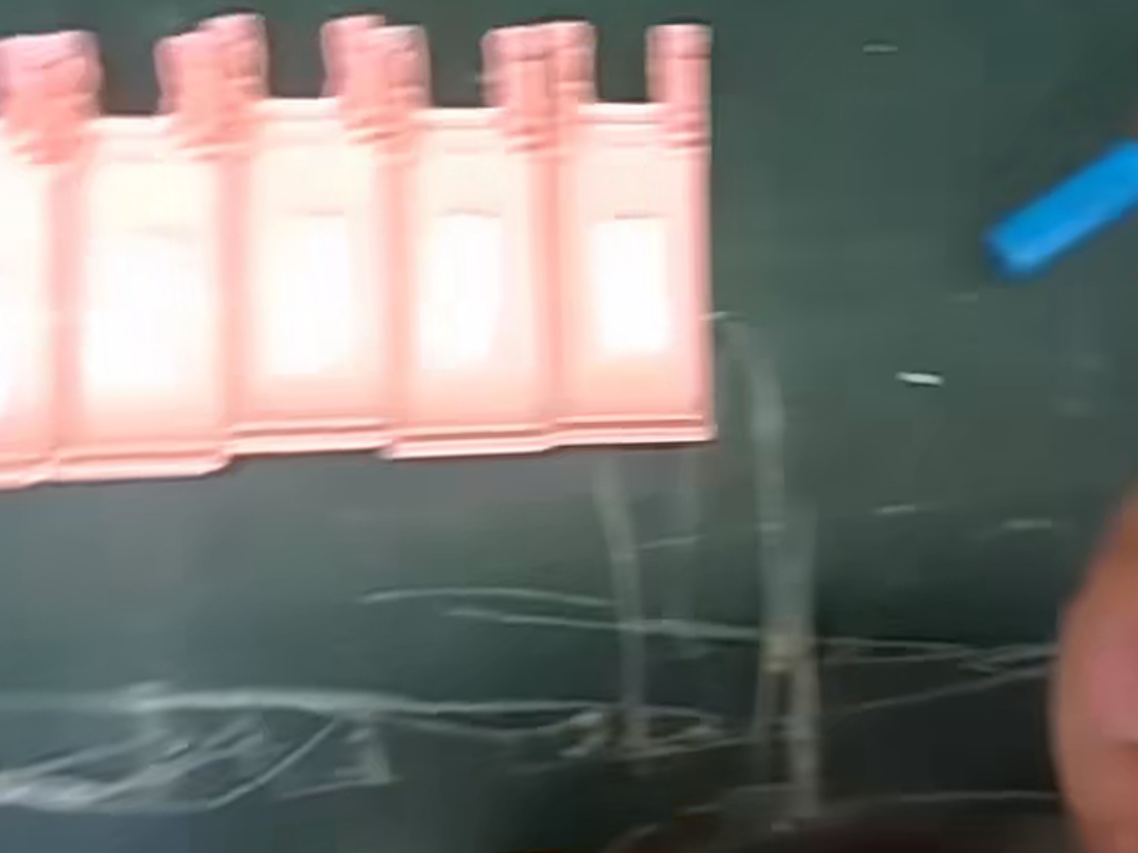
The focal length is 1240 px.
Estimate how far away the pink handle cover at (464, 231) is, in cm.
30.6
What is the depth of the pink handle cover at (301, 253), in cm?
30.2
